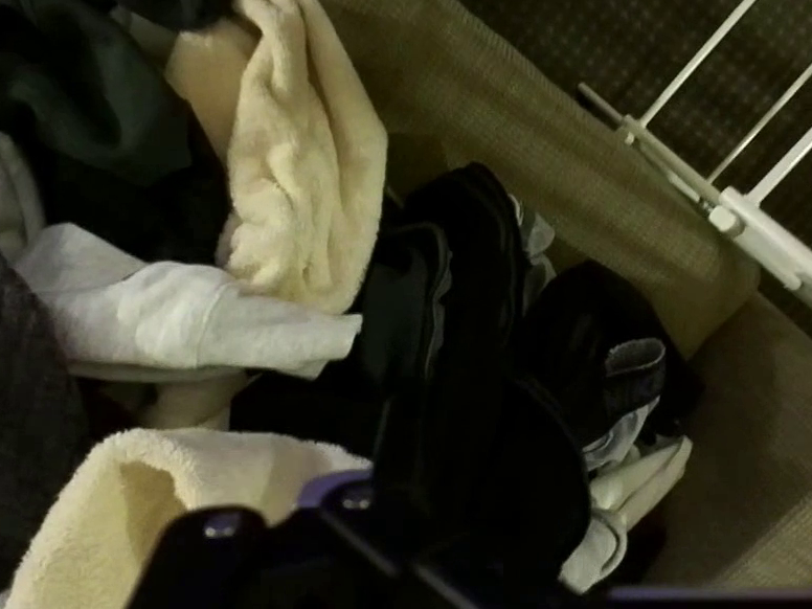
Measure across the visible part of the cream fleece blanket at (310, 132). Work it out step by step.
Real span ~ 12.3 cm
Endpoints: (224, 157), (376, 114)
Apparent span = sqrt((376 - 224)**2 + (157 - 114)**2) = 158 px
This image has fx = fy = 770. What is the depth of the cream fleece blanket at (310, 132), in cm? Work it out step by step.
Depth = focal length * real span / apparent span = 770 * 12.3 / 158 = 59.9 cm
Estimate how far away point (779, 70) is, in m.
1.20
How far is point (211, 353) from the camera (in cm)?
44.8
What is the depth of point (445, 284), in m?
0.58
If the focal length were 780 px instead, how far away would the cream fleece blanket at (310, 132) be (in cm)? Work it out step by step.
Depth = focal length * real span / apparent span = 780 * 12.3 / 158 = 60.7 cm
